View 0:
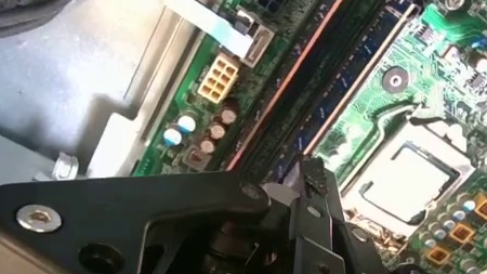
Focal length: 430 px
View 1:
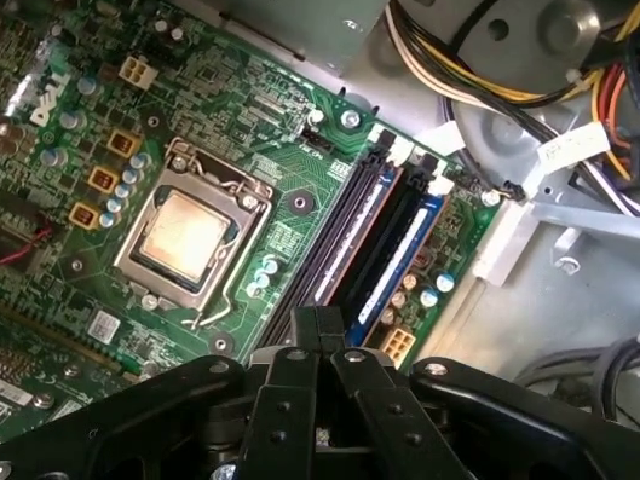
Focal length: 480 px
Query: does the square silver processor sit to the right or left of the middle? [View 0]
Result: right
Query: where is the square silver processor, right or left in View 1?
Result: left
